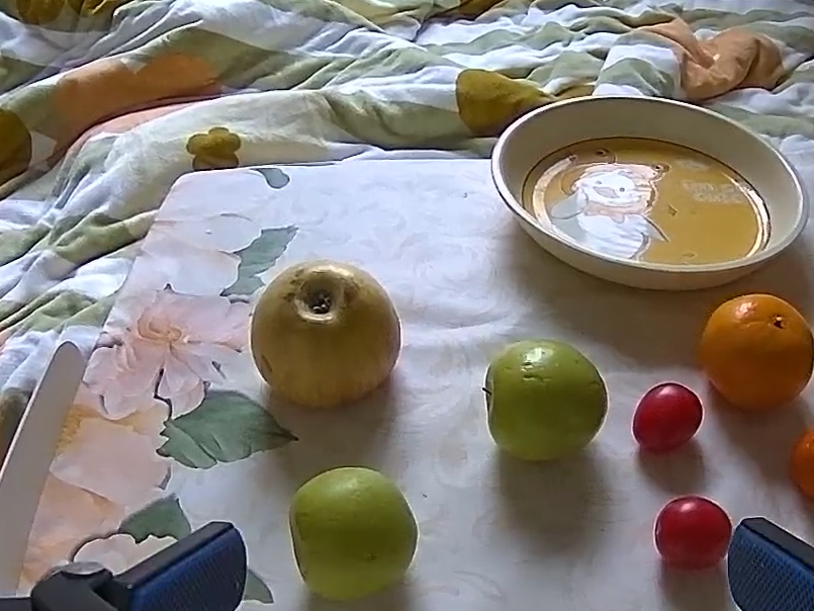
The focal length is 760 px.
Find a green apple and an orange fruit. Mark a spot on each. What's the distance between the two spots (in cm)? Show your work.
Green apple: at (544, 391), depth: about 30.7 cm
Orange fruit: at (757, 350), depth: about 33.0 cm
Offset across the image: about 10.2 cm
Depth offset = 33.0 - 30.7 = 2.3 cm
Total distance = sqrt(offset across the image^2 + depth offset^2) = sqrt(10.2^2 + 2.3^2) = 10.5 cm
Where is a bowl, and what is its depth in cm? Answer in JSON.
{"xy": [634, 190], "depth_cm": 47.1}
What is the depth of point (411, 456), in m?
0.34
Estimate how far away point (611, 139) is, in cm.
51.2
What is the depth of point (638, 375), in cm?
37.1
